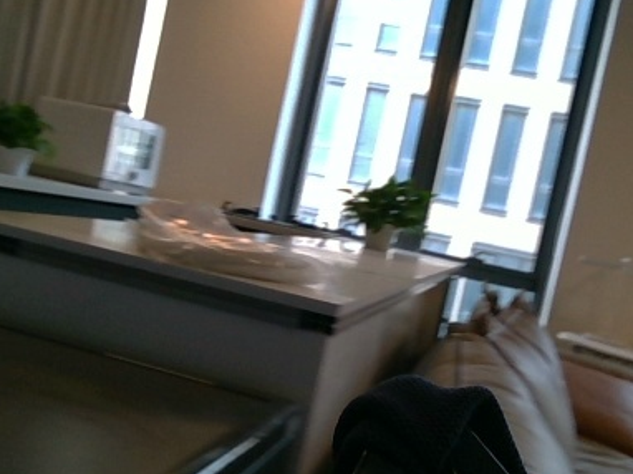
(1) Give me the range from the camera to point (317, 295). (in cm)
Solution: About 80.0 centimetres.
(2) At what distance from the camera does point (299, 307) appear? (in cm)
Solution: About 78.3 centimetres.
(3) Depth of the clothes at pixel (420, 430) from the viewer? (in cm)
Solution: About 8.4 centimetres.
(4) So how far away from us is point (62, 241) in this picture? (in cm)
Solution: About 86.4 centimetres.
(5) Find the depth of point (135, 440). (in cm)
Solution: About 56.0 centimetres.
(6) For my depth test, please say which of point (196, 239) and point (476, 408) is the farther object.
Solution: Point (196, 239).
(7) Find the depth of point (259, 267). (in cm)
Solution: About 84.2 centimetres.
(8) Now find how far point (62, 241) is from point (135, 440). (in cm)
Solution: About 38.7 centimetres.
